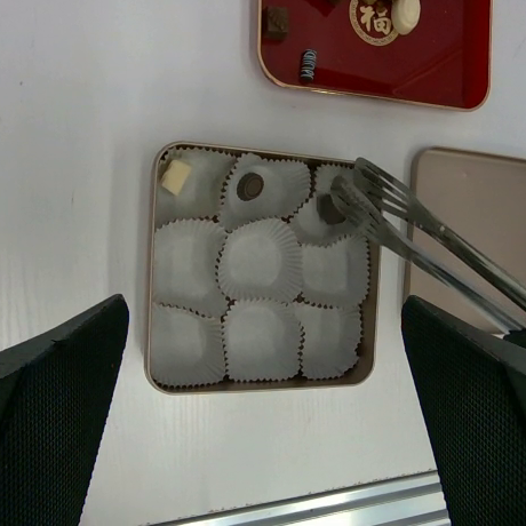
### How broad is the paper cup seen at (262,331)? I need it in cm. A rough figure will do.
6 cm.

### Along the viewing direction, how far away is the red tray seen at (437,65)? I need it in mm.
443 mm.

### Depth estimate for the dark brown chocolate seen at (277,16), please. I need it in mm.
382 mm.

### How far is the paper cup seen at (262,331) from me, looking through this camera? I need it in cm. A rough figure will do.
37 cm.

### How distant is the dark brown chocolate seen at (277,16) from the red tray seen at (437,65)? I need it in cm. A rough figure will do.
17 cm.

